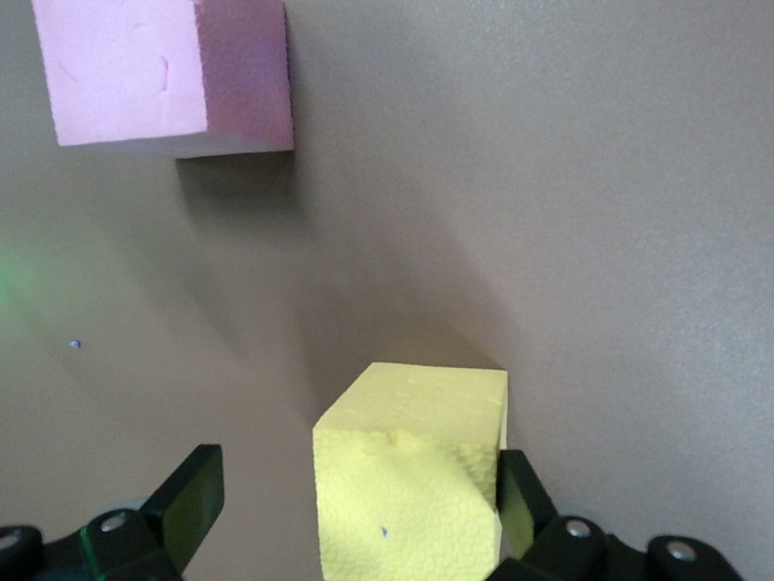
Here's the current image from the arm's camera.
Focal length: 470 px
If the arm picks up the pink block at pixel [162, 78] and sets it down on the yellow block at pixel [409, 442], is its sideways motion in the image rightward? Yes
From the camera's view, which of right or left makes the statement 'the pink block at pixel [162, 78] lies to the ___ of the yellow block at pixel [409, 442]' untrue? Right
